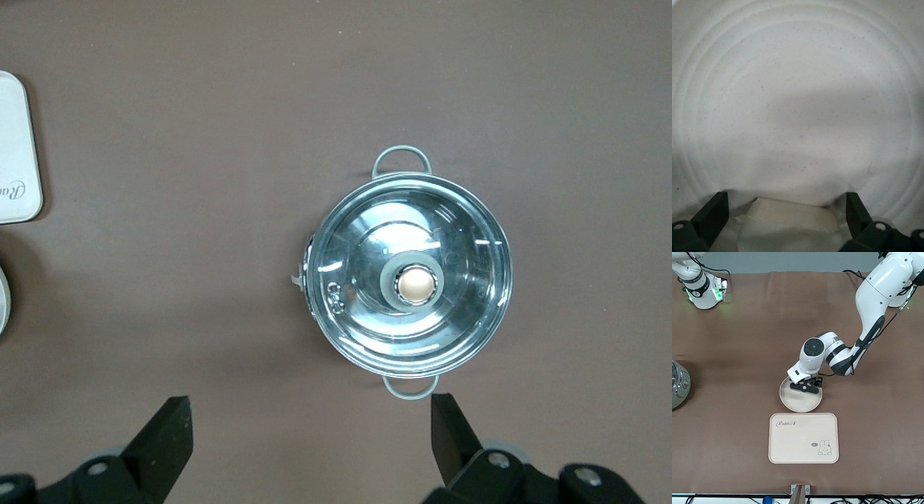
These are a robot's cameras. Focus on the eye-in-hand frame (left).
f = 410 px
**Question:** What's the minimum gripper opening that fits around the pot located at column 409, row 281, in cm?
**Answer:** 24.5 cm.

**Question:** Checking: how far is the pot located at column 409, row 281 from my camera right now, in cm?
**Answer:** 43.6 cm.

